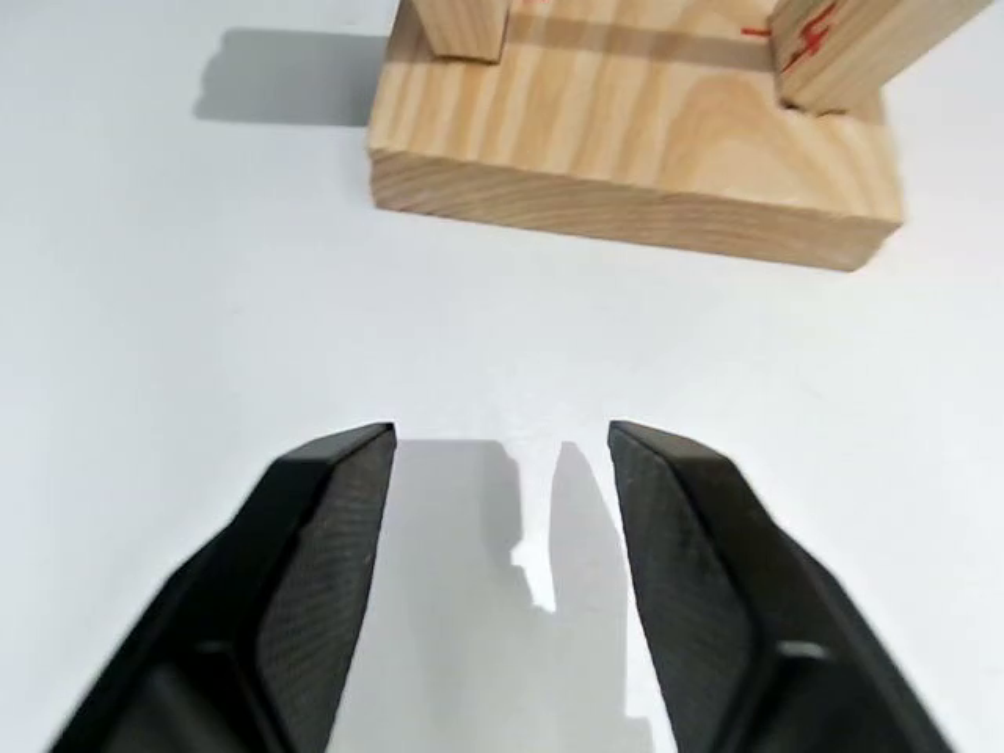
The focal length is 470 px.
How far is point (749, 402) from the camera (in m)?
0.137
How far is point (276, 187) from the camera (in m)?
0.152
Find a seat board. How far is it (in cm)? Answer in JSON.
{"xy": [628, 174], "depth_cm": 13.4}
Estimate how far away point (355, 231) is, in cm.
14.9
